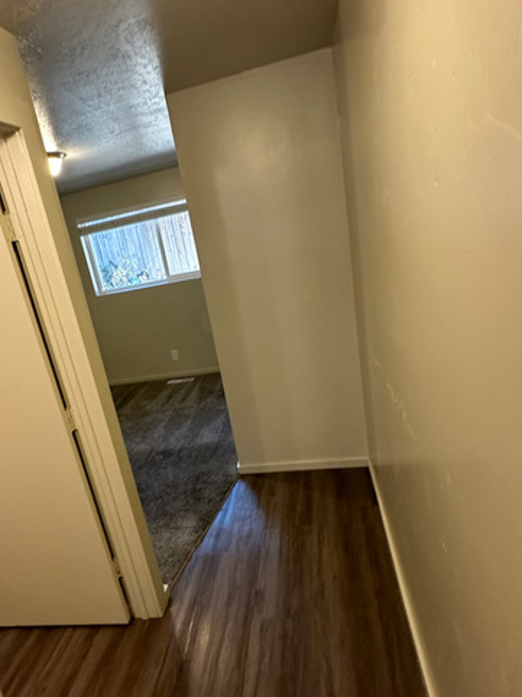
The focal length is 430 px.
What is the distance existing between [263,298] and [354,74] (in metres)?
1.25

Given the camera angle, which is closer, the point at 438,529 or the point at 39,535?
the point at 438,529

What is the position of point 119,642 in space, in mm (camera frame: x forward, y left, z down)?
(1694, 622, 1292)

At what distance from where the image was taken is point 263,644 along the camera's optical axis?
163 centimetres

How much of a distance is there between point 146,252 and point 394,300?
4.23 meters

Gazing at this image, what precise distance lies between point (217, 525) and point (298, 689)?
105cm

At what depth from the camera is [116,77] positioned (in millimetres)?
2042

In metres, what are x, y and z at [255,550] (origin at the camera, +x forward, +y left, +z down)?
(2.16, 0.04, 1.06)

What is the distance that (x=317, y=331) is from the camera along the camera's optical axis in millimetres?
2660

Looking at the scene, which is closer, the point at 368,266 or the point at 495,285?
the point at 495,285

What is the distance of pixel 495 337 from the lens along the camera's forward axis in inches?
26.5

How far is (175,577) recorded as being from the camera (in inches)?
79.8

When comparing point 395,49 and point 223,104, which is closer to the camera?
point 395,49

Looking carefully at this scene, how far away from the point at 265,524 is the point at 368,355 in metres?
1.09

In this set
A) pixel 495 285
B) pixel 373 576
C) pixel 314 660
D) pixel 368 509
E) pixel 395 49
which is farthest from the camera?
pixel 368 509

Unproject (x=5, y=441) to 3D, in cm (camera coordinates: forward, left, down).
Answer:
(158, 104, 38)

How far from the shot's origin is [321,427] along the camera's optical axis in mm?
2808

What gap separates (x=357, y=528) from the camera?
7.35ft

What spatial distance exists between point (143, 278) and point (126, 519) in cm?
392

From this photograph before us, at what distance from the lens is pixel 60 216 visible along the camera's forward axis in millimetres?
1557

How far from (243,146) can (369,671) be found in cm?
247

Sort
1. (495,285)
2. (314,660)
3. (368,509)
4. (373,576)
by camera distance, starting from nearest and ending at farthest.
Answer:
(495,285), (314,660), (373,576), (368,509)

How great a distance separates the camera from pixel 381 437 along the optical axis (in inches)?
82.9
